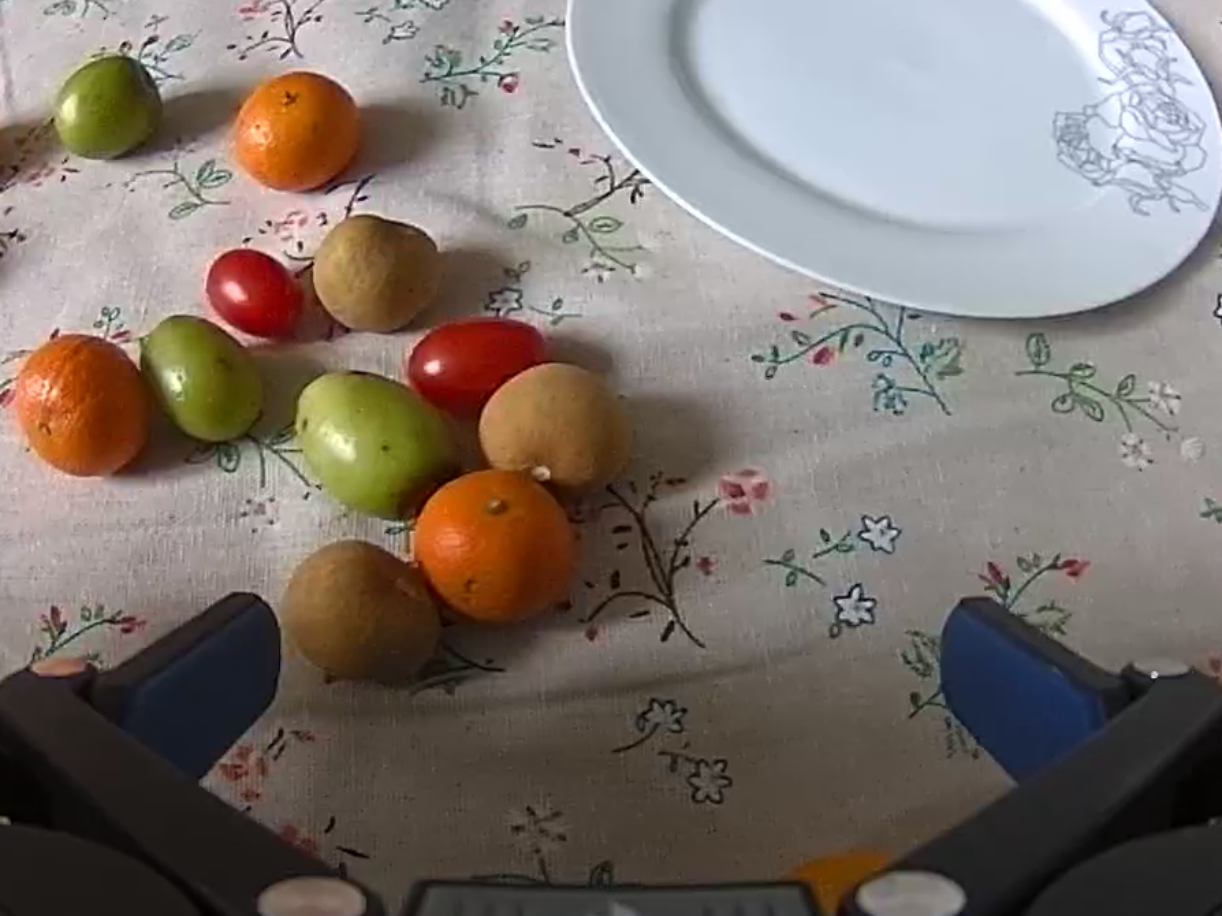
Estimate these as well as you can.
In terms of depth, which comes first from the camera: the brown fruit located at x=558, y=424 or the white plate located at x=900, y=90? Answer in JSON.
Answer:
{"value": "brown fruit"}
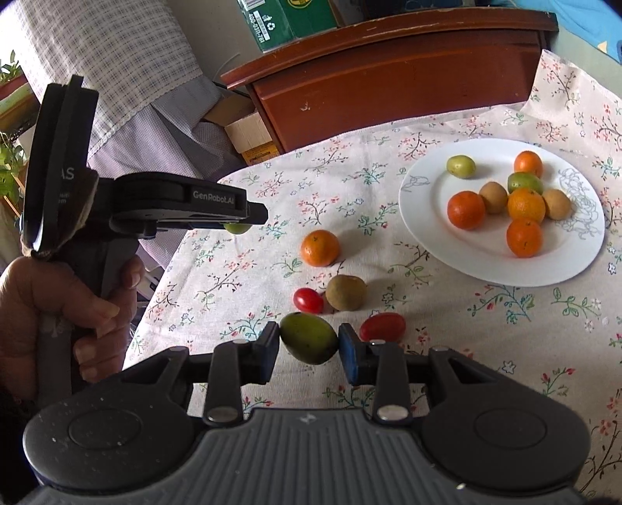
In terms of depth, which comes first from the camera: the orange located at x=320, y=249 or the white plate located at x=480, y=253? Answer in JSON.
Answer:
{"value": "white plate"}
